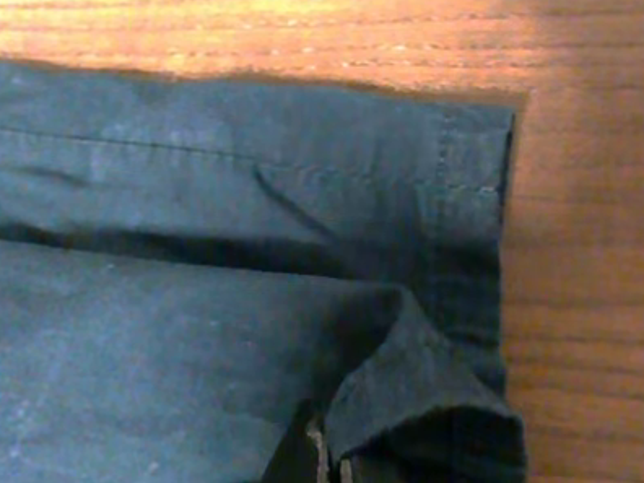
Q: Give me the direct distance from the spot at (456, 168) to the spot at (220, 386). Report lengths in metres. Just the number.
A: 0.07
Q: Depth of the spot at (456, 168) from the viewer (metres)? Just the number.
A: 0.11
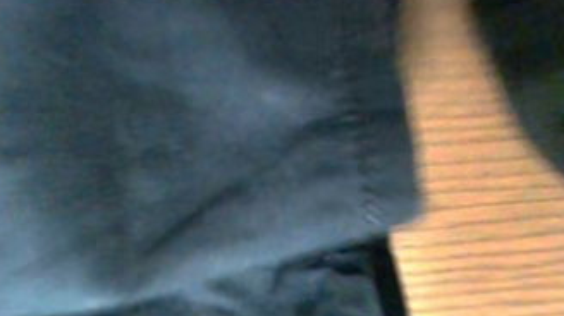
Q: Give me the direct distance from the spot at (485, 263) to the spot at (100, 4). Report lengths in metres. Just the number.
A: 0.13
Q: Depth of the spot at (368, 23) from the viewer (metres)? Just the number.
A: 0.14
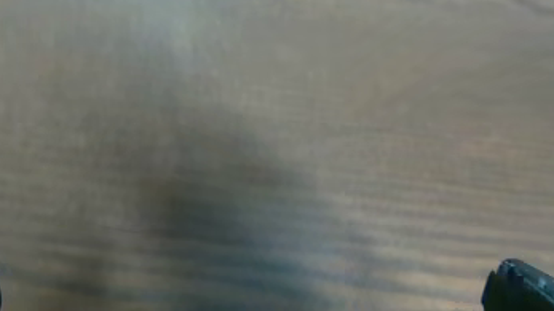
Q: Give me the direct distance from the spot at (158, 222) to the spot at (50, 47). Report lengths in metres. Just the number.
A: 0.10
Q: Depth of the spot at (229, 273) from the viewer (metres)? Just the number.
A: 0.21
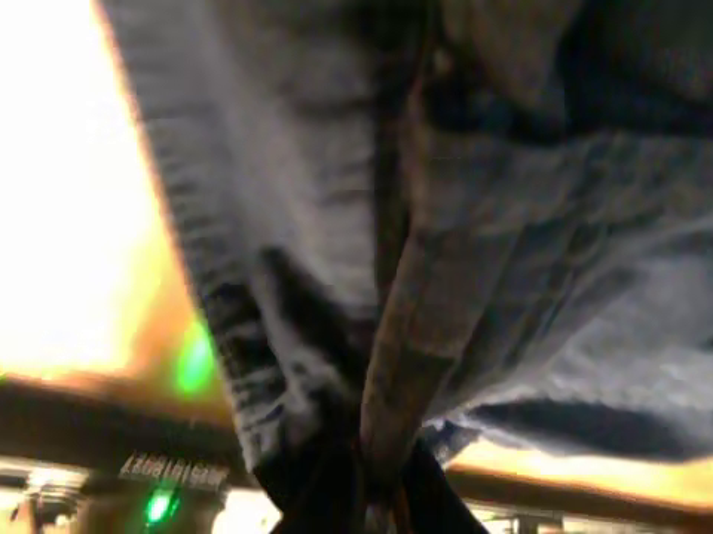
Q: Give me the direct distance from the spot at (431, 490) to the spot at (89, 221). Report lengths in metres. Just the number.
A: 0.09
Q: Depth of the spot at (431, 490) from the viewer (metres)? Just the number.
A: 0.06
